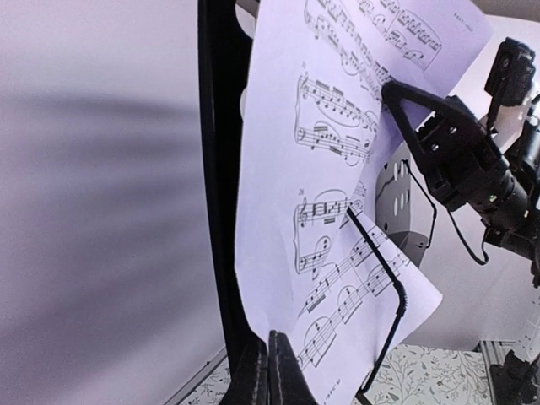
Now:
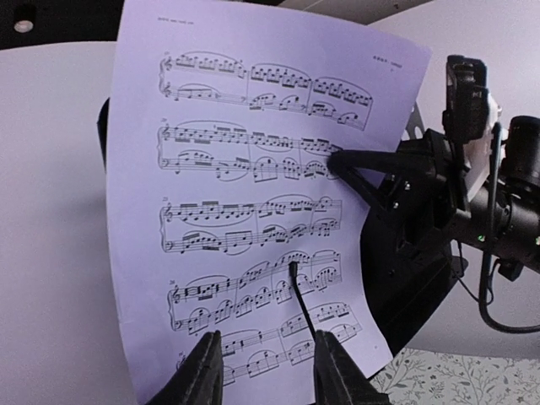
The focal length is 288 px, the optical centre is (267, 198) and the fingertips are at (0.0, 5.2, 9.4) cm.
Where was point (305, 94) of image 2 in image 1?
[390, 19]
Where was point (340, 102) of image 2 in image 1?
[413, 39]
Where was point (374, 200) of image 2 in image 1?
[415, 138]
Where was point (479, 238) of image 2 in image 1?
[490, 197]
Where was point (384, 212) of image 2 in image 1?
[420, 153]
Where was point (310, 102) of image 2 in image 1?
[390, 28]
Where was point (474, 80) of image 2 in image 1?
[527, 61]
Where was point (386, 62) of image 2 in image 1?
[462, 22]
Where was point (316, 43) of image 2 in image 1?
out of view
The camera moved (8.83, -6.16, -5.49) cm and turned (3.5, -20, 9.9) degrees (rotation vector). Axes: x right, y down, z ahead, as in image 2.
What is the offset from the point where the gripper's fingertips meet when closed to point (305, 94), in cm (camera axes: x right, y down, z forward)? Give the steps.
Match in image 1: (390, 19)
Lens distortion: too large to triangulate
Estimated depth ~ 19.0 cm
Right of the camera ~ 2.6 cm
Down from the camera ~ -7.2 cm
From the fingertips = (right, down, depth) - fingertips = (2.6, -7.2, 19.0) - (0.0, 5.2, 9.4) = (2.6, -12.4, 9.6) cm
If I closed now, would that point be between the fingertips? no
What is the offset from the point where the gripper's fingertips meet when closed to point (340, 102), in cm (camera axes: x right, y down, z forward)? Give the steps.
Match in image 1: (413, 39)
Lens distortion: too large to triangulate
Estimated depth ~ 19.2 cm
Right of the camera ~ 5.2 cm
Down from the camera ~ -6.8 cm
From the fingertips = (right, down, depth) - fingertips = (5.2, -6.8, 19.2) - (0.0, 5.2, 9.4) = (5.2, -12.0, 9.8) cm
If I closed now, would that point be between the fingertips? no
